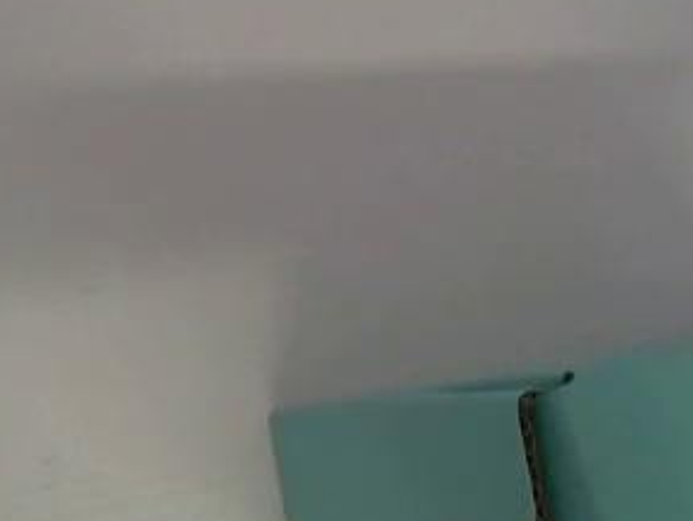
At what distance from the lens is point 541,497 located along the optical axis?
129 millimetres

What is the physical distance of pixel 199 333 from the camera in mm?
211

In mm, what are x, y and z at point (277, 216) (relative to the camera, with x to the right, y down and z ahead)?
(-16, -10, 222)

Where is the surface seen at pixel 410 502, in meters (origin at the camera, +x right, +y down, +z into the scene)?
(0.011, 0.040, 0.161)

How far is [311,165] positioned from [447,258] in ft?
0.137

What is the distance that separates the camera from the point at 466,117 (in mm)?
248

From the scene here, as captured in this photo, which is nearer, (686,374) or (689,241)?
(686,374)

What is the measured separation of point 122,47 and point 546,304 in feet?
0.409

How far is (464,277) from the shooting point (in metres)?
0.241

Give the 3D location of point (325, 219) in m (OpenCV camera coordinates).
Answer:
(-0.005, -0.010, 0.227)

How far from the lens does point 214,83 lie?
0.722 ft

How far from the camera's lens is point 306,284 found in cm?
22.3

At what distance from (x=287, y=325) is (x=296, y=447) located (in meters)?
0.029

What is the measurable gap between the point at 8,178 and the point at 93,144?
0.065 feet

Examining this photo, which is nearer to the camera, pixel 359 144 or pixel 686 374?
pixel 686 374

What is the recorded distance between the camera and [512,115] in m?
0.254

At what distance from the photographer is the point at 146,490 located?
20.1 cm

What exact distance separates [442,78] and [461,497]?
0.427 feet

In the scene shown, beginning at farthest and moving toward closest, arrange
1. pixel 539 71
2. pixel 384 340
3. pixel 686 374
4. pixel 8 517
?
1. pixel 539 71
2. pixel 384 340
3. pixel 8 517
4. pixel 686 374

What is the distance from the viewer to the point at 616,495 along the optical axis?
0.416 ft

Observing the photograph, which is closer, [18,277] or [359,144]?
[18,277]

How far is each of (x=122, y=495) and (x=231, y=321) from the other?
0.143 feet

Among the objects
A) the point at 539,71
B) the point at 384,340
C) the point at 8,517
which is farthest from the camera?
the point at 539,71
